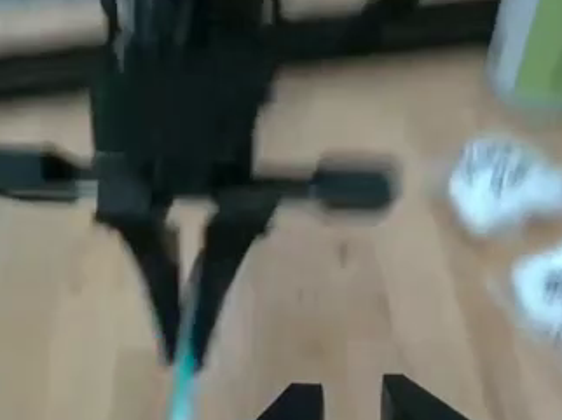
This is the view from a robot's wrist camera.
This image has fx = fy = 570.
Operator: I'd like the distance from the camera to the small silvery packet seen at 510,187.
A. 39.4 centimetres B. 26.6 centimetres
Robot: A
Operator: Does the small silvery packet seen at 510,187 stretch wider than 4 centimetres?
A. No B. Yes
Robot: B
